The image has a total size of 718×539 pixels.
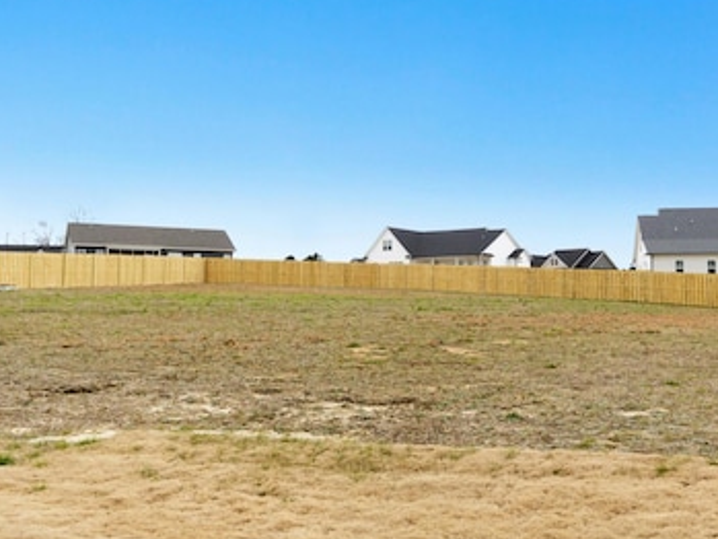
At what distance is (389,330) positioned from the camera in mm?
16591

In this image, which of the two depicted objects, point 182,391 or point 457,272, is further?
point 457,272

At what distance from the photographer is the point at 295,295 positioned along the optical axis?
31983 millimetres

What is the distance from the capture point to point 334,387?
8.99 metres

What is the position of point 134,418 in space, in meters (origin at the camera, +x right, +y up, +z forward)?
(-2.15, -1.45, 7.24)

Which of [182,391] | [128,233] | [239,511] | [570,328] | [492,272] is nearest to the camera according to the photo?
[239,511]

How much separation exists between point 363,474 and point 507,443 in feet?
4.79

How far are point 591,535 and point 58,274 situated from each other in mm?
36932

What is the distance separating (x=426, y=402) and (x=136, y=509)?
4061 mm

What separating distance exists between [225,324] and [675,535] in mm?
14725

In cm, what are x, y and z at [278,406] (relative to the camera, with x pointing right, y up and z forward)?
(-84, -147, 780)

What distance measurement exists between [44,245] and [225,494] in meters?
76.4

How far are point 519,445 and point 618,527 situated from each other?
1.97m

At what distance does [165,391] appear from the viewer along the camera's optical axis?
870 cm

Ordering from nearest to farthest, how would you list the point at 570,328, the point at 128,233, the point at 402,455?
the point at 402,455, the point at 570,328, the point at 128,233

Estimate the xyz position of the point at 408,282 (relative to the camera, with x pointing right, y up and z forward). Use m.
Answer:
(3.08, -0.82, 42.56)

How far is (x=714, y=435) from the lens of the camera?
239 inches

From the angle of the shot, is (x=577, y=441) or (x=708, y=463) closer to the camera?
(x=708, y=463)

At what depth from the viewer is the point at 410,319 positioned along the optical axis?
19.6m

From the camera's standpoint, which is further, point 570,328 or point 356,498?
point 570,328

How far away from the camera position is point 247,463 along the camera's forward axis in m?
5.44

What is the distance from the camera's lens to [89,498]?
185 inches

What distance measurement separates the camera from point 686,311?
24861 millimetres
